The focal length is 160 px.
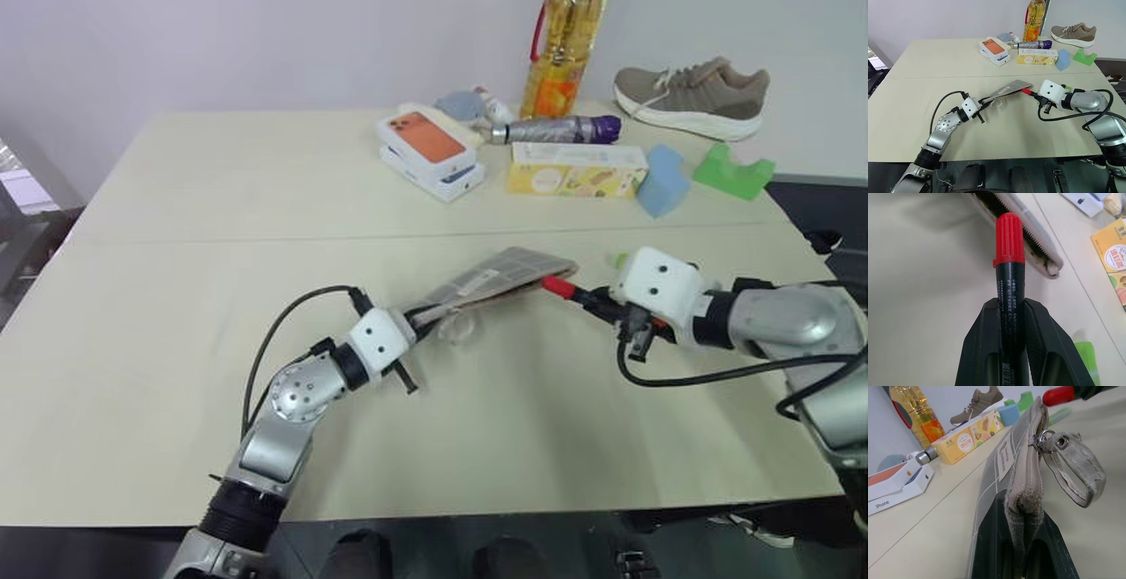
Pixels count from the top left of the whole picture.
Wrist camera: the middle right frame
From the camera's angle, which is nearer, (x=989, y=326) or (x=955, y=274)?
(x=989, y=326)

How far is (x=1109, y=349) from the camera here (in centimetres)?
26.1

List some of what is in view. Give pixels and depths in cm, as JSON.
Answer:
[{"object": "red marker", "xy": [1009, 274], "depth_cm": 8.7}, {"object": "lime-green highlighter", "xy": [1085, 356], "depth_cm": 21.6}]

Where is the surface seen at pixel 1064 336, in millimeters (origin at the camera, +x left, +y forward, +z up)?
(-28, 64, -19)

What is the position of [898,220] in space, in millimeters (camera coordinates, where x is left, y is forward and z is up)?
(95, 154, 67)

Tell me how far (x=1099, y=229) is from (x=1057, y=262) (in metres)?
0.314

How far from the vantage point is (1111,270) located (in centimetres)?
31.1

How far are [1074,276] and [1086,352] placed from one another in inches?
4.78

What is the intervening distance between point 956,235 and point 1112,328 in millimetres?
304

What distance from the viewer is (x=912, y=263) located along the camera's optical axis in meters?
0.149

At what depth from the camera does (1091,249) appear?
1.038 ft

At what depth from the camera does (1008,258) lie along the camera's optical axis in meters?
0.088

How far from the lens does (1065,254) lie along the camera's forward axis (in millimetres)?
274

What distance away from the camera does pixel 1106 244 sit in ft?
0.999

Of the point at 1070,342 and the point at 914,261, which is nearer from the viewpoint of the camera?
the point at 1070,342

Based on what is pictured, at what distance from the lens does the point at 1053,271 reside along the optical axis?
0.125 m

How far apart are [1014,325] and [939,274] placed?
107 mm

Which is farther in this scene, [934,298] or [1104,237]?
[1104,237]
